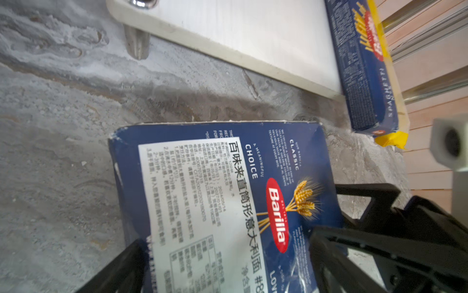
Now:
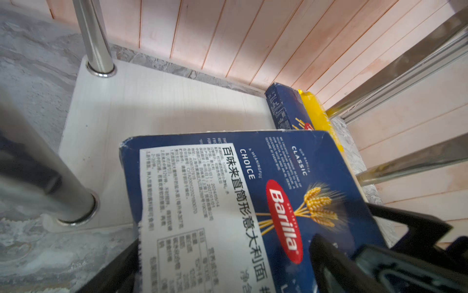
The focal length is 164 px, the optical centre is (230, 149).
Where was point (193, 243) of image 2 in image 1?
moved
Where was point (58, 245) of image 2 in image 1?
[106, 62]
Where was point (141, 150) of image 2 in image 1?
moved
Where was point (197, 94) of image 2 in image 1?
out of view
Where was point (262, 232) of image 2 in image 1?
moved
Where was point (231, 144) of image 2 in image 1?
moved
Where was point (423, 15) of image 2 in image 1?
out of view
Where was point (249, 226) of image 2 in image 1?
moved
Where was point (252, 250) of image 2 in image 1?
moved
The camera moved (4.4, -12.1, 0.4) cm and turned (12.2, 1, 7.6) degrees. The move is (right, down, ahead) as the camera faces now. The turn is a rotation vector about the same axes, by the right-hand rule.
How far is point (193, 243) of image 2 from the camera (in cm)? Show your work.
Same point in image 1: it moved, so can't triangulate
Depth by eye ≈ 7.9 cm
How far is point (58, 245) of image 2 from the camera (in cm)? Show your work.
Same point in image 1: (106, 62)
Lens distortion: small, but non-square pixels can throw off triangulation
Depth by eye ≈ 16.9 cm
